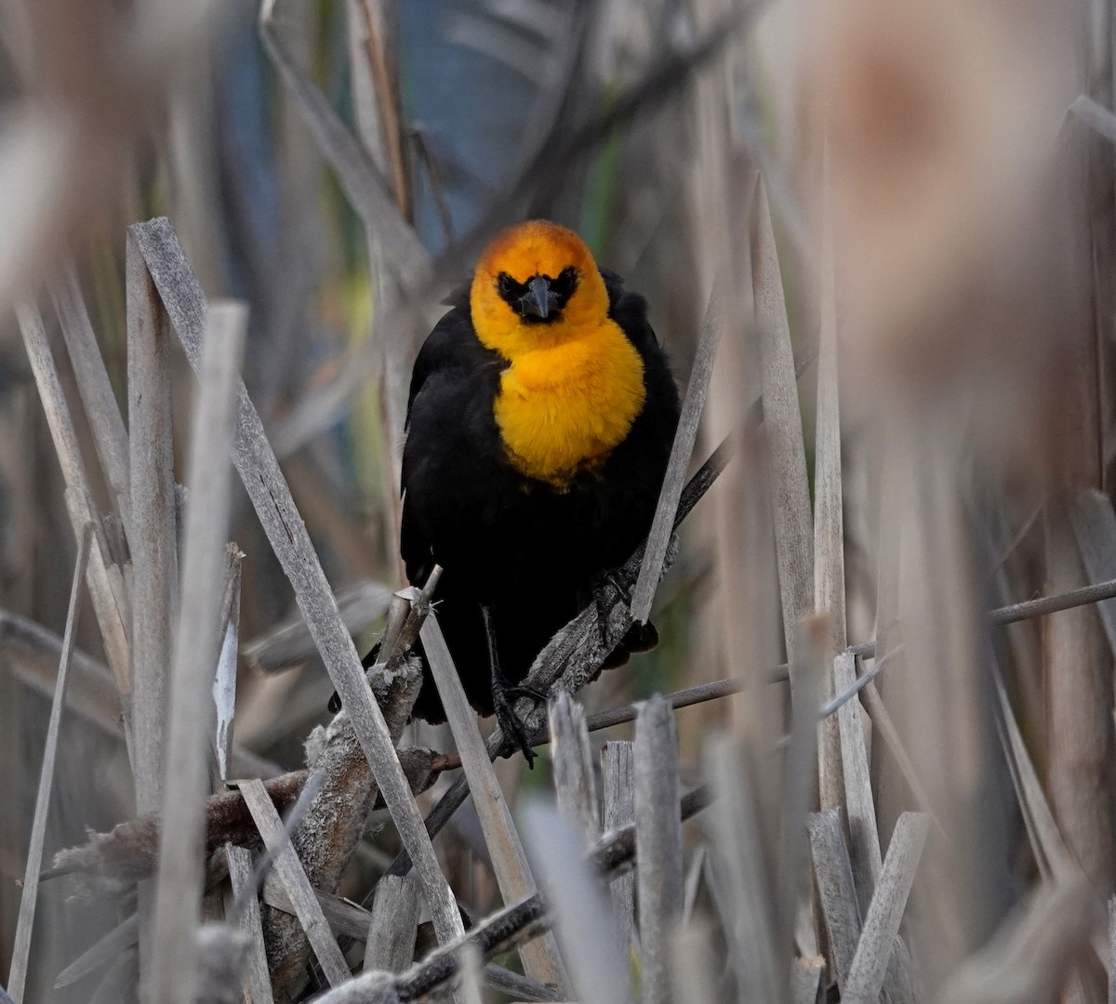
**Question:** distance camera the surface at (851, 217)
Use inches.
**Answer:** 16.7 in

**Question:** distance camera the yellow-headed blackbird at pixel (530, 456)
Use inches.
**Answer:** 27.6 in

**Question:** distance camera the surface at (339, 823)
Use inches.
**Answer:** 22.2 in

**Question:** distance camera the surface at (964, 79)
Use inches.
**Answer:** 16.1 in

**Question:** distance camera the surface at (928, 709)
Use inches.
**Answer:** 18.5 in

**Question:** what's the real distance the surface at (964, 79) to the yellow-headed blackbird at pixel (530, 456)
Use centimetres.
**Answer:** 31.4 cm

